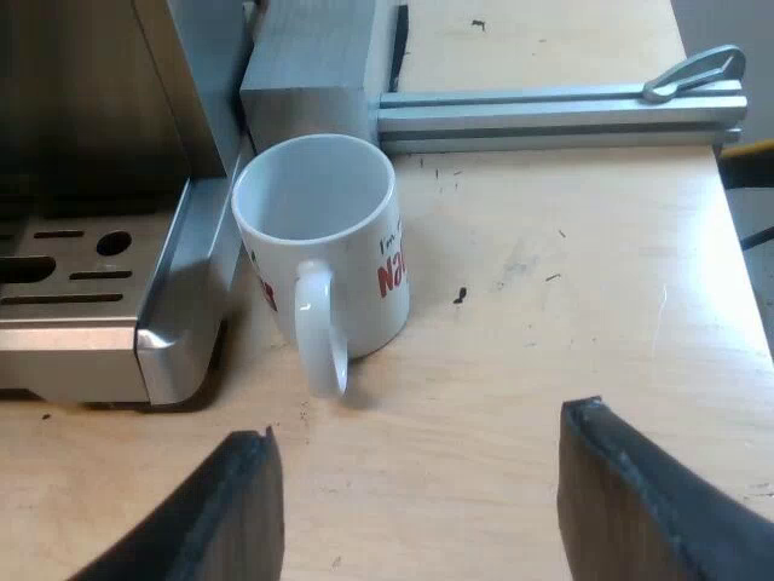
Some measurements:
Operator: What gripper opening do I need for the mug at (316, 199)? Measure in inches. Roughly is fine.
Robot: ~3 inches
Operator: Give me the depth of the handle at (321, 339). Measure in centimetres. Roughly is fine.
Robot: ~33 centimetres
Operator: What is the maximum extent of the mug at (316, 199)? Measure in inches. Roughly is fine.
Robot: ~5 inches
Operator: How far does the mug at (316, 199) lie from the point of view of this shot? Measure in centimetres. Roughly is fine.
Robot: ~41 centimetres
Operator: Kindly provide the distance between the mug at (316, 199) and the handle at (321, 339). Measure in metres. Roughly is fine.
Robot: ~0.11 metres
